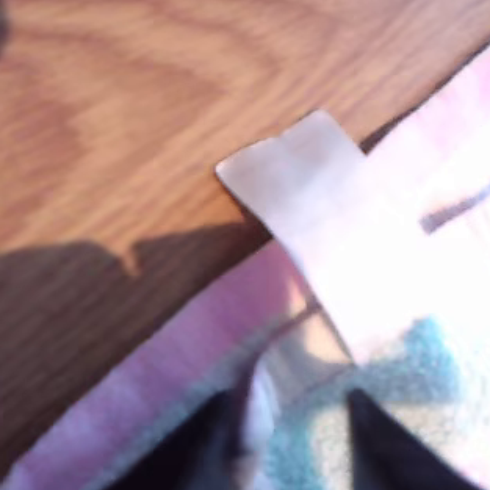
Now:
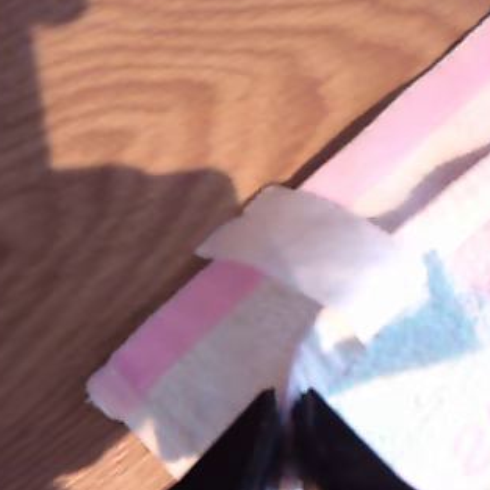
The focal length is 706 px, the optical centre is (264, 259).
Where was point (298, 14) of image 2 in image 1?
[38, 10]
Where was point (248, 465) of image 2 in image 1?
on the gripper
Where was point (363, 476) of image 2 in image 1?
on the gripper
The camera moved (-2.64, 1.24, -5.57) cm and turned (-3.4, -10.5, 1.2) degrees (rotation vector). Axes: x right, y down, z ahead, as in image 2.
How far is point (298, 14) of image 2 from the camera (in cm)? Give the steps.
Match in image 1: (38, 10)
Lens distortion: small
With the camera's turn undone = (38, 10) rotated by (3.4, 10.5, -1.2) degrees = (165, -23)
Parallax in x = 165 − 298 = -133 px
Pixels from centre = 165 − 264 = -99 px
Depth = (focal length × move right − pixels from centre × move ahead) / parallax = (706 × (-2.64) − (-99) × (-5.57)) / (-133) = (-1863.84 − 551.43) / (-133) = -2415.27 / (-133) = 18.2 cm
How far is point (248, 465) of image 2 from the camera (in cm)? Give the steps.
Match in image 1: it moves with the camera, so can't triangulate
Depth ≈ 10.0 cm
